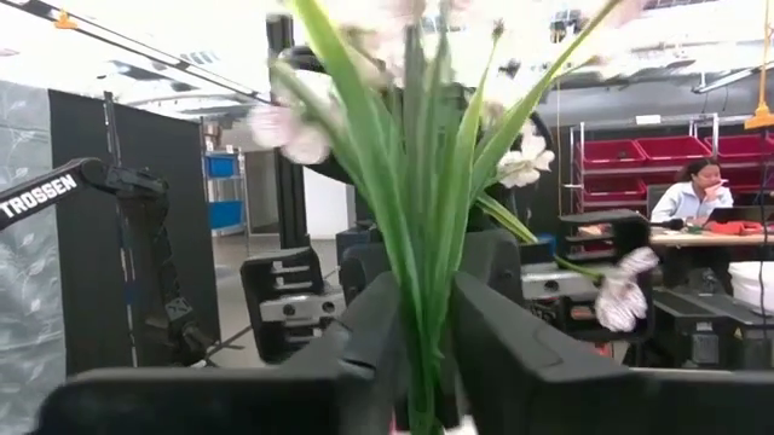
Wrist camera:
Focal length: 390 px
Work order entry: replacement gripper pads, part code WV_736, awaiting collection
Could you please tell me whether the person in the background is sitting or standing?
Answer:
The person appears to be sitting.
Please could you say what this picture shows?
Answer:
It shows a robot gripper holding pale flowers with green stems in a workshop or lab, with a robot arm and a person in the background.
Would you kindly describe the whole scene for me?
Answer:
A black gripper is holding a bunch of artificial-looking flowers with long green stems and pale pink and white blossoms. Behind it is a bright indoor workspace with a black robot arm on the left and dark partitions. On the right, a person is at a table in front of shelves of red bins.
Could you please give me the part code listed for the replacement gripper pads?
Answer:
WV_736
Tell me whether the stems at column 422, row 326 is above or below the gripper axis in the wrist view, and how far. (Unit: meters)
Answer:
Down 0.007 metres
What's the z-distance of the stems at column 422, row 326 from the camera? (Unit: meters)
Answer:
Roughly 0.103 metres
